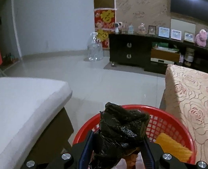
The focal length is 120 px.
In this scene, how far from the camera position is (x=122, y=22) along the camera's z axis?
165.9 cm

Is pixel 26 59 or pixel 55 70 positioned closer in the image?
pixel 55 70

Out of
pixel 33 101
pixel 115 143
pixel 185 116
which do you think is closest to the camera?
pixel 115 143

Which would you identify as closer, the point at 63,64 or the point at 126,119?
the point at 126,119

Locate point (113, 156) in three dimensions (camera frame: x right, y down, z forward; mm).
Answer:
(7, 62, 92)

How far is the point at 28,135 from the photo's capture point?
0.279 meters

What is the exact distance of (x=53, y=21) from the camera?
6.717 ft

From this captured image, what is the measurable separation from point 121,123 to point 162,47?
146.8 cm

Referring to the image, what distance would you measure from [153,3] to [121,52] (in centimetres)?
90.7

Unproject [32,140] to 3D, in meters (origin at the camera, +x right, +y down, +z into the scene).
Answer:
(-0.219, 0.156, 0.295)

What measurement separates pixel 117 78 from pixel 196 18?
1.364 meters

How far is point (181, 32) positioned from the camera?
1137 millimetres

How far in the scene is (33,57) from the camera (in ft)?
8.822

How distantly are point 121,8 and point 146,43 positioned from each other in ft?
2.465

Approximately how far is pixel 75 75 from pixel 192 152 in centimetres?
146.0

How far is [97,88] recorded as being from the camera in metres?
1.203

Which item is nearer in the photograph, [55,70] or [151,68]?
[151,68]

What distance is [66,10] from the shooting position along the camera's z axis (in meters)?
1.846

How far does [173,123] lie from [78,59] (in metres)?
1.912

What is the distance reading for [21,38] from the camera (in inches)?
100.32

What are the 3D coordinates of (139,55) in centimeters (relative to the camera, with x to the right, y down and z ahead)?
(41.6, -35.2, 140.0)

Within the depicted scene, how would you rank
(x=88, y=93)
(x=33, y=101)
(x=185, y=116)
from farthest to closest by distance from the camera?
(x=88, y=93) > (x=33, y=101) > (x=185, y=116)

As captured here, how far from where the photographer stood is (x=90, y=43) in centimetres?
177.9
